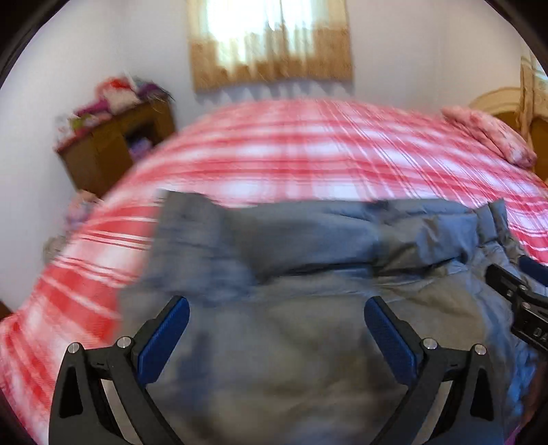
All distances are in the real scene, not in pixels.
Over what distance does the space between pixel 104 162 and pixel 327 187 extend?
5.083 feet

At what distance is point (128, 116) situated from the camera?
3.935 ft

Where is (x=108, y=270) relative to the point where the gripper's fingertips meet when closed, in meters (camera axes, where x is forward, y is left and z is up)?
(0.096, 0.235, -0.013)

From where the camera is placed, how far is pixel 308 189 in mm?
317

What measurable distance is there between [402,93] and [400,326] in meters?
2.246

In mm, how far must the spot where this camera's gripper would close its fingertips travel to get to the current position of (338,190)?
227

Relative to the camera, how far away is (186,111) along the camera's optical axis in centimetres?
175.7

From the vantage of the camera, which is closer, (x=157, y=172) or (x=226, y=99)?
(x=157, y=172)

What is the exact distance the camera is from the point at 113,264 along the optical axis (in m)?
0.233

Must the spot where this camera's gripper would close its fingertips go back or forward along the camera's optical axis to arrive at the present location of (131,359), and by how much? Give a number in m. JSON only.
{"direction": "back", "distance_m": 0.077}

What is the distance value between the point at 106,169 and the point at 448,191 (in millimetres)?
1769

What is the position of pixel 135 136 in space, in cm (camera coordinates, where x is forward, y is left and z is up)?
(146.6, 128.6, 91.5)

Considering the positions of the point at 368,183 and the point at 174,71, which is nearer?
the point at 368,183

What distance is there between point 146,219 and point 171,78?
2117mm

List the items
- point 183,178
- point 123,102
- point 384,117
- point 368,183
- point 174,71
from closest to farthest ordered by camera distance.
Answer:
1. point 368,183
2. point 183,178
3. point 384,117
4. point 123,102
5. point 174,71

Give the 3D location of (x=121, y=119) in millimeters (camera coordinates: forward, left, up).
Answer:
(1133, 1201, 910)

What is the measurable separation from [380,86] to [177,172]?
1988 millimetres

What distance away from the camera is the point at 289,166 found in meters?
0.376

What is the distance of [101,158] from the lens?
1.023 meters

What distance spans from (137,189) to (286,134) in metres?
0.396

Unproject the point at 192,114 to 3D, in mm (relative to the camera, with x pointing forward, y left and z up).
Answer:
(1793, 852, 1241)

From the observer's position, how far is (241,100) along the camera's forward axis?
66.68 inches

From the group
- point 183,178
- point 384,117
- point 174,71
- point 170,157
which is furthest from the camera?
point 174,71

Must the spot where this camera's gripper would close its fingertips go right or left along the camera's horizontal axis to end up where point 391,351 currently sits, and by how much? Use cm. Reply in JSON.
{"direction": "right", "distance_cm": 4.9}

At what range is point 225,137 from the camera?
0.556m

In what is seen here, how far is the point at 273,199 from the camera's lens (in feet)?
1.004

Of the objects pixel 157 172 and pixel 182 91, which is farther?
pixel 182 91
